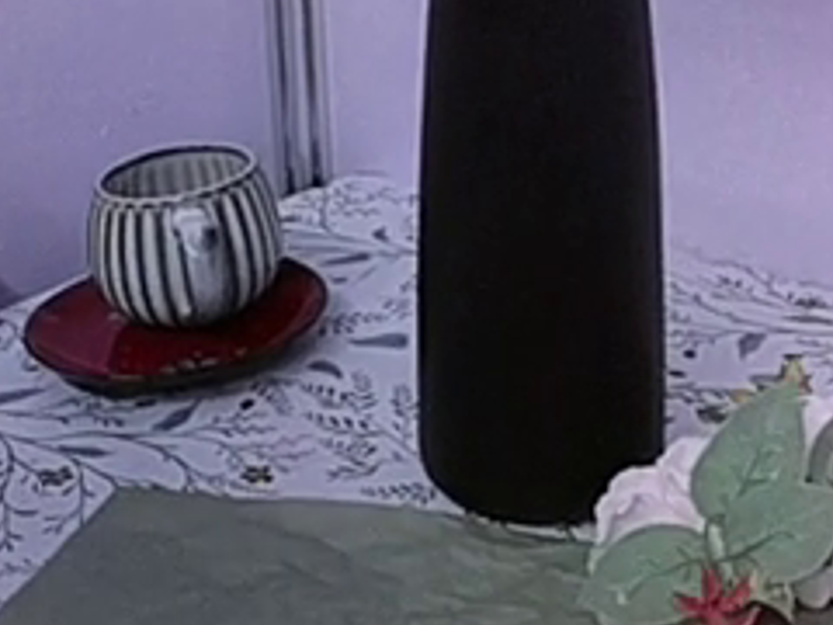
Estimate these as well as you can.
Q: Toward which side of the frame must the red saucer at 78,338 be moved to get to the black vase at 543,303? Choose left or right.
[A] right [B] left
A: A
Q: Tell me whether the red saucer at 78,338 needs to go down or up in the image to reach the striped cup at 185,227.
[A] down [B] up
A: B
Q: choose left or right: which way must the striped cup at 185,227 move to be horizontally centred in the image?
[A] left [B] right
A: B
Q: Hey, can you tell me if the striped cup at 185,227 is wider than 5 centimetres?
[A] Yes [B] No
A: A
